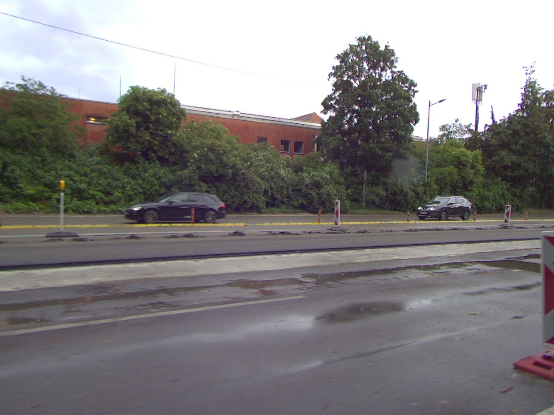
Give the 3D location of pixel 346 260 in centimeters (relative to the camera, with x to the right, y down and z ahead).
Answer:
(166, 123, 986)

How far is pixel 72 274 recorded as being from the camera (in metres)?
7.06

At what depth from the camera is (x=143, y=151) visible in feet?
91.7

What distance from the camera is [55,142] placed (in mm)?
24079

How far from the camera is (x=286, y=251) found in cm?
1072

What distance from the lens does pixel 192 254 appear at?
9.26 metres

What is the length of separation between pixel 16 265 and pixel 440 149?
4059cm

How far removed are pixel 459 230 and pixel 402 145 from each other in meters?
18.4

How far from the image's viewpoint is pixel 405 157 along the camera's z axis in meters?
33.4

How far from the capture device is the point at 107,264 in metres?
8.01

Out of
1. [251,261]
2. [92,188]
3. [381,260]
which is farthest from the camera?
[92,188]

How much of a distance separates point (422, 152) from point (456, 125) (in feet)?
24.7

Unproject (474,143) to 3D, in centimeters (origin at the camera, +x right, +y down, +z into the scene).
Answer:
(2281, -722, 4806)

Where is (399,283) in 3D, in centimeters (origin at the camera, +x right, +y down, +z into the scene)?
(215, 130, 727)

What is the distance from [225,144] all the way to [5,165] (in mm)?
12776

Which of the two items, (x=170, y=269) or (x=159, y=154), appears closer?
(x=170, y=269)

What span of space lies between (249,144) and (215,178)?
5.26 meters

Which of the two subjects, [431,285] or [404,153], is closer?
[431,285]

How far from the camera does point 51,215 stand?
18905 millimetres

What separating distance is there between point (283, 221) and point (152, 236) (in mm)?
9214

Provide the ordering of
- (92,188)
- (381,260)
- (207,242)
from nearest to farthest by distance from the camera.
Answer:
(381,260) → (207,242) → (92,188)

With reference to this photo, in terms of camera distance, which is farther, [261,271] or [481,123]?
[481,123]

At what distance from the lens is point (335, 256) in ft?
34.3
